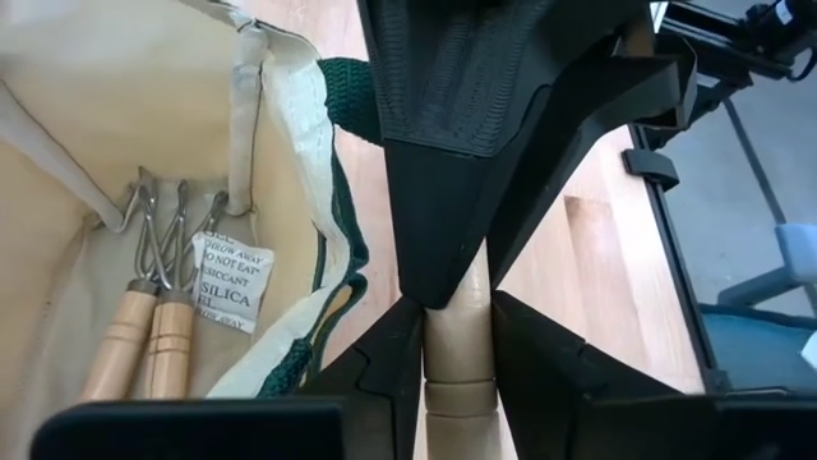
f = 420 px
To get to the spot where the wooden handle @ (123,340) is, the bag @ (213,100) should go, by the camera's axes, 2.1 in left, 4.4 in down and 0.7 in forward.
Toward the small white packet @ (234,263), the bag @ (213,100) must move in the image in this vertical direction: down.
